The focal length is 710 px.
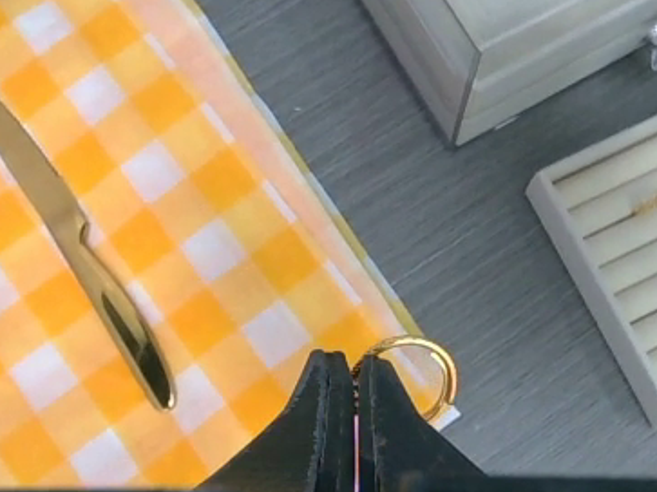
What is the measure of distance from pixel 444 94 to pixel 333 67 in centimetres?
7.8

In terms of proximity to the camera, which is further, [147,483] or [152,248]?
[152,248]

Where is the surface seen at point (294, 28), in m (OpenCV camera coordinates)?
(-0.018, -0.116, 0.388)

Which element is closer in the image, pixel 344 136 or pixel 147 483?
pixel 147 483

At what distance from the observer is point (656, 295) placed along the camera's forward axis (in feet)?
1.067

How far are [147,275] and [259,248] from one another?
0.057 meters

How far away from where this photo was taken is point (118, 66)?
382 mm

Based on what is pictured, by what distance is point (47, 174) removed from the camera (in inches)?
14.60

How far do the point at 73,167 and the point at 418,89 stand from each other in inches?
7.12

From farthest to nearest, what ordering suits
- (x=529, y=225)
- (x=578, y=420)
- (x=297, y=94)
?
(x=297, y=94) > (x=529, y=225) > (x=578, y=420)

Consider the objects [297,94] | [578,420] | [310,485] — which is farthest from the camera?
[297,94]

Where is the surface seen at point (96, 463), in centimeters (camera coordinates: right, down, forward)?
(-10.8, 10.2, 33.3)

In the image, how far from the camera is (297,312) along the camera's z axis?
0.344 m

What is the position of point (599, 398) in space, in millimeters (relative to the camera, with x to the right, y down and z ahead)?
(130, 73, 330)

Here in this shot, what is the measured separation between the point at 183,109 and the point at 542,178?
18.3 cm

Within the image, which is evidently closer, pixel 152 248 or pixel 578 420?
pixel 578 420

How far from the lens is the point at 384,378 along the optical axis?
12.4 cm

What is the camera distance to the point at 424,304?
1.137ft

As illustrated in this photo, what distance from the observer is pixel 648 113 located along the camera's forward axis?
0.364 meters

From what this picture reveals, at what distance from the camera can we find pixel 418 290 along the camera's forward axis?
34.9 centimetres

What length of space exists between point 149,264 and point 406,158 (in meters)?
0.140

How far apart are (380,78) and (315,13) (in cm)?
5.2

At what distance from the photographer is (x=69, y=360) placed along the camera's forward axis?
1.137 feet
